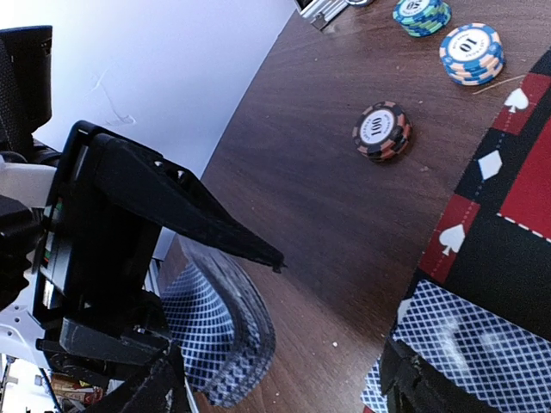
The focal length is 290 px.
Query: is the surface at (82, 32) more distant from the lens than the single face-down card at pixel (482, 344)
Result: Yes.
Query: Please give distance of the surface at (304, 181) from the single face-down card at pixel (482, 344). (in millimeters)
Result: 173 mm.
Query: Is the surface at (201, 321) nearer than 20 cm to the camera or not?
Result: Yes.
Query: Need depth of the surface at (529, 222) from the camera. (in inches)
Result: 3.8 in.
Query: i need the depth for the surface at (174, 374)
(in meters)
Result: 0.082 m.
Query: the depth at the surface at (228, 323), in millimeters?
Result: 90 mm.
